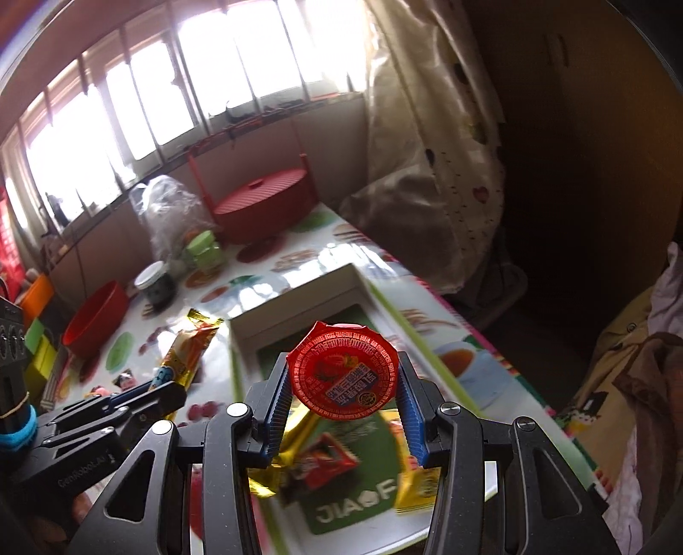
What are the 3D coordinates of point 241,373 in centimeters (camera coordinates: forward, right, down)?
(22.0, -9.1, 7.6)

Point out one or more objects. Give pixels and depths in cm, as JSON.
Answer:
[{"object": "red pack", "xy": [327, 463], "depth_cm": 15.0}, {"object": "jelly cup", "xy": [344, 375], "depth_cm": 10.1}]

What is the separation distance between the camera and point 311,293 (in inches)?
10.97

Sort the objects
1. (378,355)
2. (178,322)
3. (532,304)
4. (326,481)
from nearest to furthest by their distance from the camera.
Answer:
(378,355)
(326,481)
(178,322)
(532,304)

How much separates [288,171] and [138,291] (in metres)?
0.457

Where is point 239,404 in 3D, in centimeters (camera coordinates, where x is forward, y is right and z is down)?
(7.8, -3.4, 3.9)

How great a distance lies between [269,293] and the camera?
0.338 m

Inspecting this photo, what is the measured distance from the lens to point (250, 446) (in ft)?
0.213

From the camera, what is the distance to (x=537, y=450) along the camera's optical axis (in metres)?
0.050

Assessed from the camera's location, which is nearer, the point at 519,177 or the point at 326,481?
the point at 326,481

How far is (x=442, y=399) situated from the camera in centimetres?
8.3

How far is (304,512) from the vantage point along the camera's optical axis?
0.134 metres

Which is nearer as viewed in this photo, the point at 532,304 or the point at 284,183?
the point at 284,183

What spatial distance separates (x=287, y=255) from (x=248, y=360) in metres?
0.193

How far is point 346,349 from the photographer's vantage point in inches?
3.94

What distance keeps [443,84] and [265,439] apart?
66.8 cm

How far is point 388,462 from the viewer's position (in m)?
0.151

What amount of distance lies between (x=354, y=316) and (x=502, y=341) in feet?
2.274
